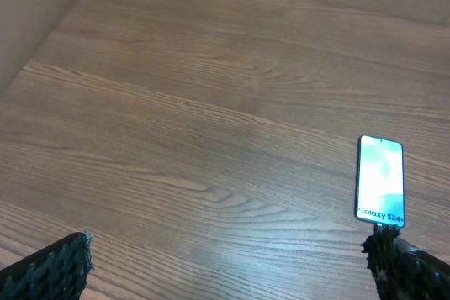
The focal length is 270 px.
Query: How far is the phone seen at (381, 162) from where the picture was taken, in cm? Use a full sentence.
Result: From where the picture was taken, the phone seen at (381, 162) is about 47.9 centimeters away.
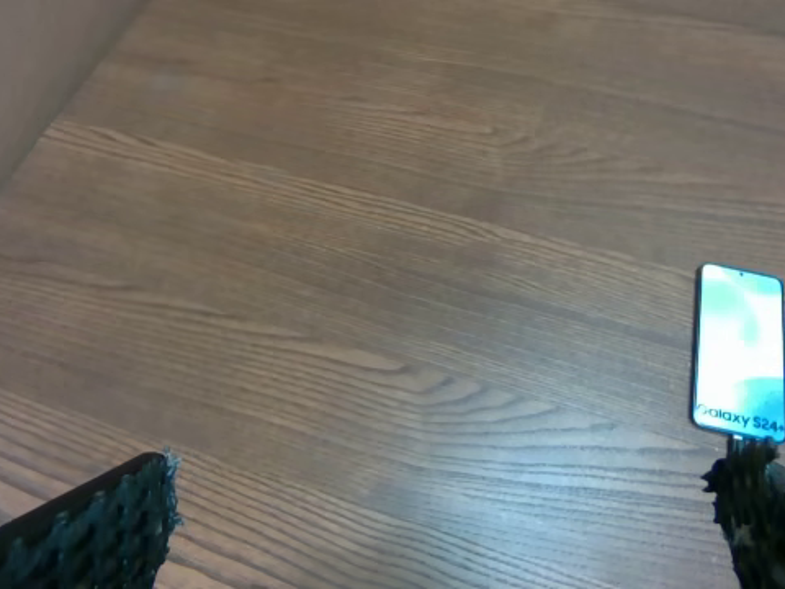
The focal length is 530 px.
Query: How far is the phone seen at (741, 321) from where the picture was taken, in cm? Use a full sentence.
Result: From where the picture was taken, the phone seen at (741, 321) is about 47.7 centimeters away.
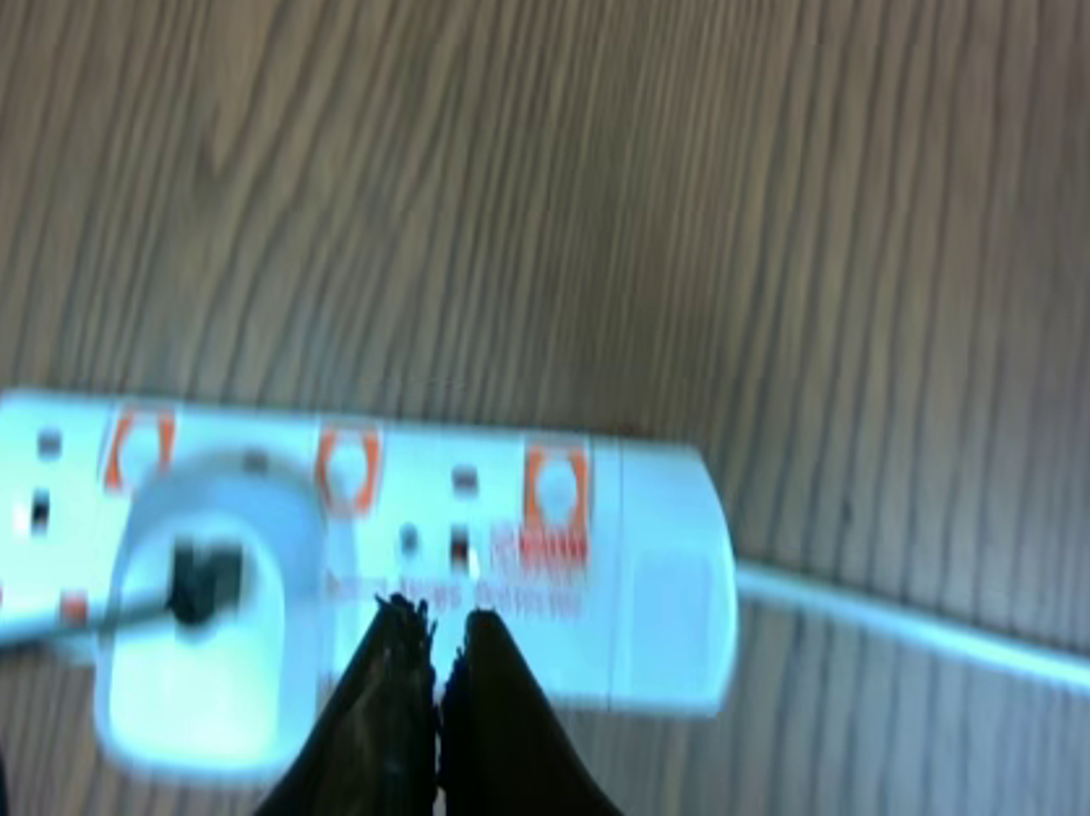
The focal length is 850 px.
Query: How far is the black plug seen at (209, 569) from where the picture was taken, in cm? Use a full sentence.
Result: From where the picture was taken, the black plug seen at (209, 569) is about 18.9 centimeters away.
